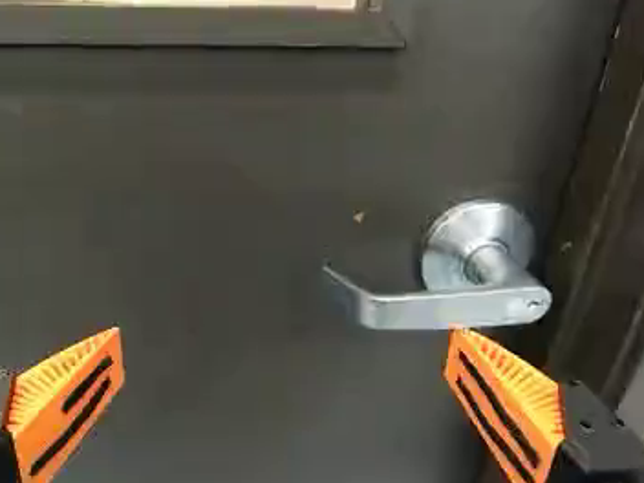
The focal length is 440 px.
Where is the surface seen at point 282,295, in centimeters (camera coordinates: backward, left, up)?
(-33.2, 3.1, -4.1)

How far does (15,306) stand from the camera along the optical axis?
293 mm

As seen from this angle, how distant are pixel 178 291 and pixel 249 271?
0.055 metres

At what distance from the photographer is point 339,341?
0.361m

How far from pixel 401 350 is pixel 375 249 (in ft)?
0.329

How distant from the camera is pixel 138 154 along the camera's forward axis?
269 millimetres

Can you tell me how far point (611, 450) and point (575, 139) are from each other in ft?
0.850

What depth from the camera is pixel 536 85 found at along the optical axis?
30.2cm

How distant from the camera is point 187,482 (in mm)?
394

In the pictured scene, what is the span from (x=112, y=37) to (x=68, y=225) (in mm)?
126

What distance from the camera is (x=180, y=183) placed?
282 mm

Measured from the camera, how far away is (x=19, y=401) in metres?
0.122

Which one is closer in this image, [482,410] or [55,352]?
[482,410]

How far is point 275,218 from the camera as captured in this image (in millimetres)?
305

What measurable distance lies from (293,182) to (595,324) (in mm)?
236

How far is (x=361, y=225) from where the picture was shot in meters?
0.321

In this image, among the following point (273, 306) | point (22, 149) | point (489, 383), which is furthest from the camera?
point (273, 306)

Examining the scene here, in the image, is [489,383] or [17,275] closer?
[489,383]

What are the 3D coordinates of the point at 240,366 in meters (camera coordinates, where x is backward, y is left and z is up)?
(-0.353, 0.068, -0.102)

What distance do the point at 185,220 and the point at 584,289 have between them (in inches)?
11.35

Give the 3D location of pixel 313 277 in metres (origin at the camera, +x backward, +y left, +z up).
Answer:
(-0.331, 0.008, -0.027)

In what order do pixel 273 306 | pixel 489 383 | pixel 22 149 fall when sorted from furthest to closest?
pixel 273 306 → pixel 22 149 → pixel 489 383
